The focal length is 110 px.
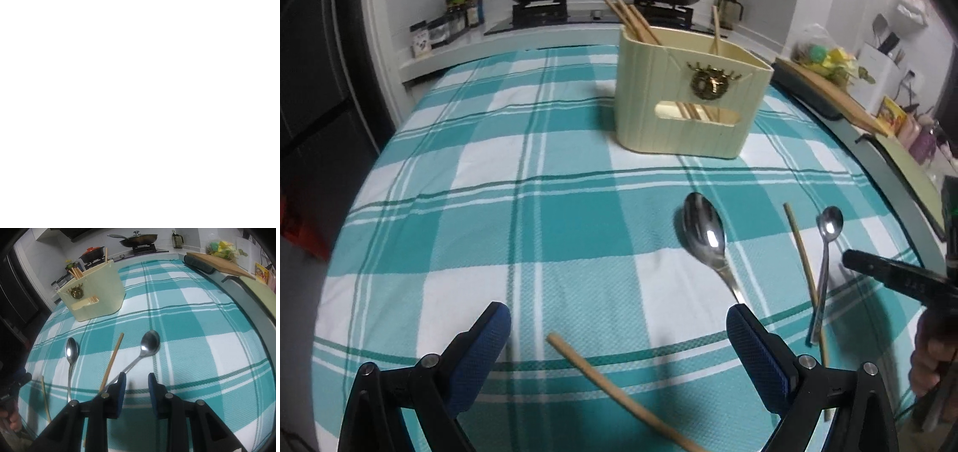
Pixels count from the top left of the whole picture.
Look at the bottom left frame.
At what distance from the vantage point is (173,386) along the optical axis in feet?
0.437

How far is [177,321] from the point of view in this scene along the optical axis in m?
0.192

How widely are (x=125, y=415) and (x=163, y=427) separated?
55 millimetres

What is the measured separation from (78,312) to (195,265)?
19.21 inches

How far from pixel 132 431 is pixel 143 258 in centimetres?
74.5

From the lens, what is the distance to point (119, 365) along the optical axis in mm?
175

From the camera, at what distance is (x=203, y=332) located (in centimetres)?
16.3

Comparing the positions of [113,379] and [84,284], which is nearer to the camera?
[113,379]

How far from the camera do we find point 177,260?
44.7 centimetres

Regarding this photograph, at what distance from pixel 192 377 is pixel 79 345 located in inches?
9.52

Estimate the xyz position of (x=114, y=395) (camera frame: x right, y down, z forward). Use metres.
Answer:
(-0.017, 0.037, 0.075)

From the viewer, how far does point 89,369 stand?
186 millimetres

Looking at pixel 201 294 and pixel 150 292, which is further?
pixel 150 292

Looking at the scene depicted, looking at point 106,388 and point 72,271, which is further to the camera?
point 72,271

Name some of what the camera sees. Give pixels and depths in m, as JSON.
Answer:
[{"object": "small spoon", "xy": [146, 347], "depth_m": 0.162}]

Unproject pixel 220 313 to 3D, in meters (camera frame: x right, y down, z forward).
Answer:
(0.191, -0.077, 0.175)

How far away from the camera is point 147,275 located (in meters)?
0.362

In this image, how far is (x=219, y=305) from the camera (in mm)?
187
